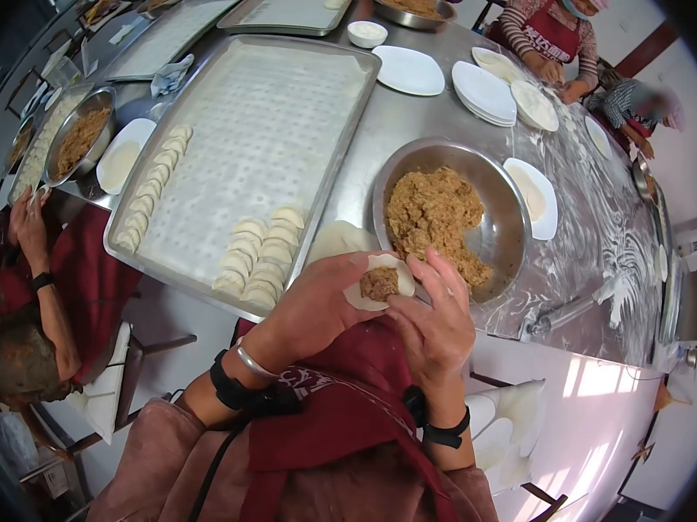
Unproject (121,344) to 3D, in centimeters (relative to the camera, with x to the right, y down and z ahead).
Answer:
(-58.9, 21.7, 48.4)

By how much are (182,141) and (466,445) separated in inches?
27.64

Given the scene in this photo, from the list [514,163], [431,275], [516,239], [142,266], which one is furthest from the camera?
[514,163]

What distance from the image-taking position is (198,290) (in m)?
0.36

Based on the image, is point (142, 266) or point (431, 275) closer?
point (431, 275)

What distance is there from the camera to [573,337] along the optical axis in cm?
47.5

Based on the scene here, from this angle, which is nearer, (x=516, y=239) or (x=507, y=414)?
(x=516, y=239)

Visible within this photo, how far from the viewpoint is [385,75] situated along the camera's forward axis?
49.2cm

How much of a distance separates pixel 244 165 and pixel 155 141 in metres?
0.21

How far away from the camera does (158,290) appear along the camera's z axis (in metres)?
0.92

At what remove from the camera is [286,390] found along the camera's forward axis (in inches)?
10.89

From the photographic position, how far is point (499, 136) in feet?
1.72

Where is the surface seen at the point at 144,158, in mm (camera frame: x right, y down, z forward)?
(-398, -204, 381)

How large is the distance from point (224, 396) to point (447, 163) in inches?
19.72

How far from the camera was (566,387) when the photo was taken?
117.3cm

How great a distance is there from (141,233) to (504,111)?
32.44 inches

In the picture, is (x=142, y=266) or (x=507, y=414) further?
(x=507, y=414)

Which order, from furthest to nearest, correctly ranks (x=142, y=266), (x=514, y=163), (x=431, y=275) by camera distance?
(x=514, y=163) → (x=142, y=266) → (x=431, y=275)

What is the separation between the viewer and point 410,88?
19.48 inches

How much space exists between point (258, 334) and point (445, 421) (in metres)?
0.23

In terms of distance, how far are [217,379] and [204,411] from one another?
43mm

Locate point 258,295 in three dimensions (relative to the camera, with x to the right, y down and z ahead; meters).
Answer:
(-0.135, 0.052, 0.386)

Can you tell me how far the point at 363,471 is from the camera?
17.9cm
